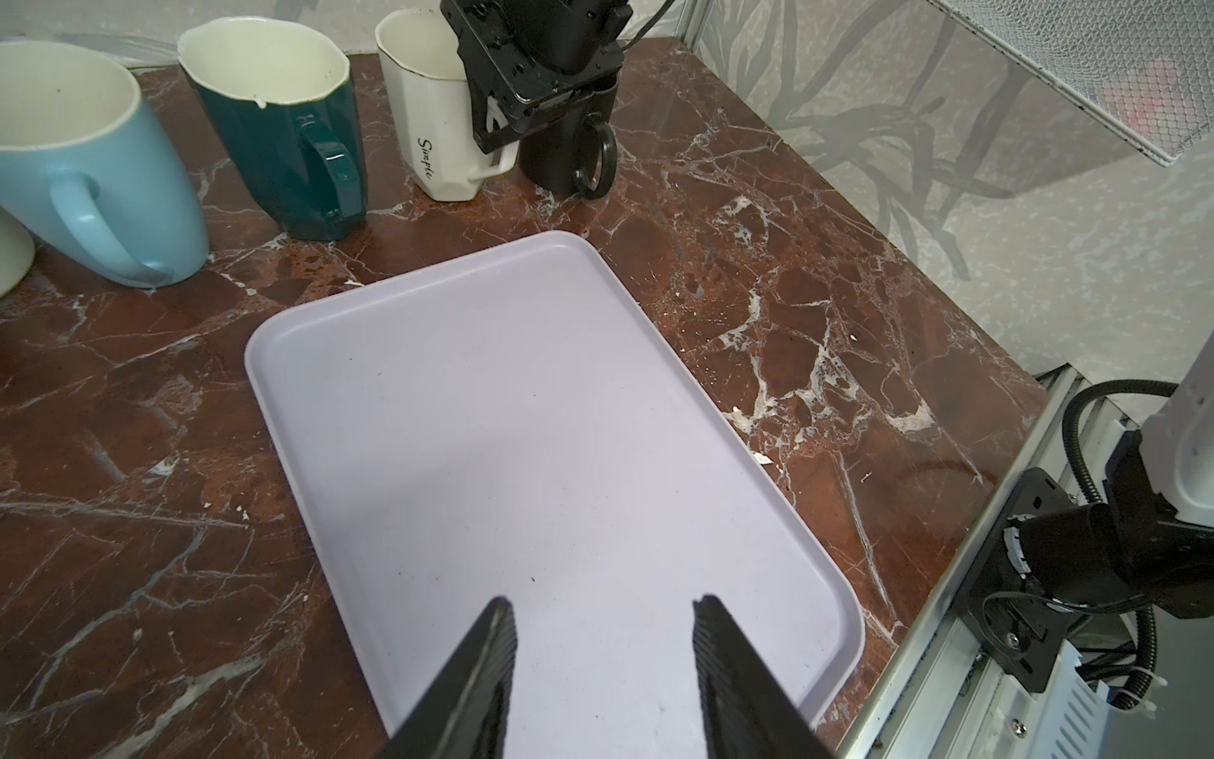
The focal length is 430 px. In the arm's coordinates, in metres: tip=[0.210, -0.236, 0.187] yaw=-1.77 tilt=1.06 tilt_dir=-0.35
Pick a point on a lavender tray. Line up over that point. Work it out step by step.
Lavender tray: at (525, 394)
Going straight down, the gripper lands at: (519, 657)
Error right in the image ≈ -0.011 m
Error up in the image ≈ 0.154 m
Image right, in the arm's axes = (cos(yaw), sin(yaw)) = (cos(-1.77), sin(-1.77)) = (-0.198, -0.980)
Image up, in the arm's axes = (-sin(yaw), cos(yaw)) = (0.980, -0.198)
Move = error right × image right + error up × image up = -0.011 × (-0.198, -0.980) + 0.154 × (0.980, -0.198) = (0.153, -0.020) m
New position = tip + move = (0.210, -0.236) + (0.153, -0.020) = (0.363, -0.256) m
Length of the move = √(0.153² + (-0.020)²) = 0.154 m
Already lined up (within 0.02 m)? 0.154 ≥ 0.02, so no
